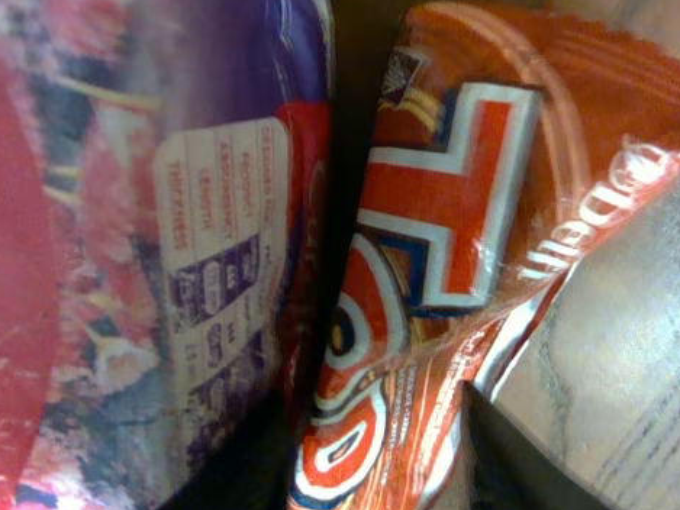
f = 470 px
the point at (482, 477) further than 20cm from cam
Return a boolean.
False

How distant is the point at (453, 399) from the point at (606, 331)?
About 3.8cm

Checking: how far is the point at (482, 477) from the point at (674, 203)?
About 6.1cm

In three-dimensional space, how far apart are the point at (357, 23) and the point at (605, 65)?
About 4.5cm

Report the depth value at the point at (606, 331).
About 9.7cm

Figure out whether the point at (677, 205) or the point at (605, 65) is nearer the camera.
The point at (605, 65)

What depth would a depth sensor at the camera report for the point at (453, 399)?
About 8.9cm

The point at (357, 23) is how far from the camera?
About 8.7cm

